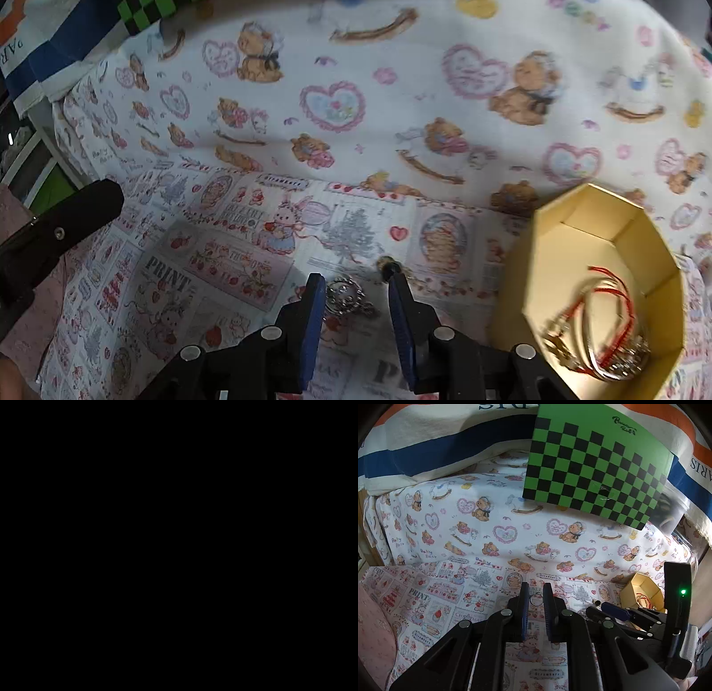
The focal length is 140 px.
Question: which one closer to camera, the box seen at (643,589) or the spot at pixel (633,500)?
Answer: the spot at pixel (633,500)

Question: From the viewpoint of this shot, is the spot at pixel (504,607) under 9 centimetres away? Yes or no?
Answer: no

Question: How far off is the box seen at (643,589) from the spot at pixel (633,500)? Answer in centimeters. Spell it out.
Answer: twenty-five centimetres

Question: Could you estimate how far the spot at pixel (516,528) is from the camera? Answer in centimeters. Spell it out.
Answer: nineteen centimetres

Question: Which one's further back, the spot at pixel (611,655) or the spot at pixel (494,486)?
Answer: the spot at pixel (494,486)

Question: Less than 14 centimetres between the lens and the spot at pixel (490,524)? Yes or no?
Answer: no

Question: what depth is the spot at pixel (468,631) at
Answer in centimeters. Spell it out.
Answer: six centimetres

